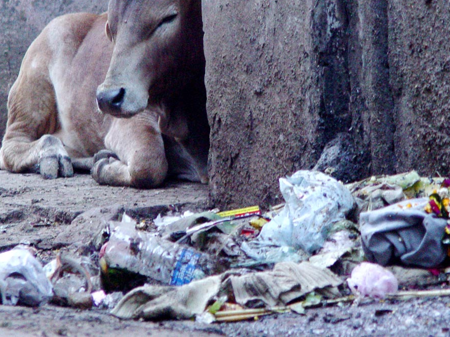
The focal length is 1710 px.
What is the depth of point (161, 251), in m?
5.703
